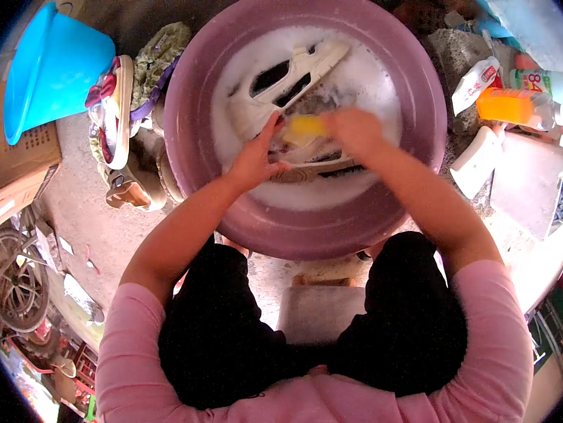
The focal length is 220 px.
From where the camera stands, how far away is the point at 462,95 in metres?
0.208

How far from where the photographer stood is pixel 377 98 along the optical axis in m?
0.339

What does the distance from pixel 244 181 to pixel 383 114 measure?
0.287 meters

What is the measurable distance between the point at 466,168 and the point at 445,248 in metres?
0.147

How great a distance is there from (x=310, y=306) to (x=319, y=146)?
0.354m

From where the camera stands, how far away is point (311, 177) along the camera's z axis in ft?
1.309

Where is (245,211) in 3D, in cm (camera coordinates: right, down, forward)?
(-6.7, 0.1, 40.2)

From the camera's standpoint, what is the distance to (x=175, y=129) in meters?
0.293

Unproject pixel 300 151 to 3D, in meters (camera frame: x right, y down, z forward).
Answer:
(0.032, -0.104, 0.363)

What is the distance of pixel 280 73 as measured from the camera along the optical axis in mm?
312

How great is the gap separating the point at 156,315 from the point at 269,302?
0.538 metres

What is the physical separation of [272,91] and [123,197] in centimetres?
45.8

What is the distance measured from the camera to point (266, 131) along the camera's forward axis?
0.331 m

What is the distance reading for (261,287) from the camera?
2.122 ft

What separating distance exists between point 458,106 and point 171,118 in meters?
0.454

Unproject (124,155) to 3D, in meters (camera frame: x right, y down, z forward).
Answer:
(-0.304, -0.104, 0.325)

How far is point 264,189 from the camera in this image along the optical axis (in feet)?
1.418

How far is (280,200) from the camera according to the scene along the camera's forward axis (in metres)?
0.428
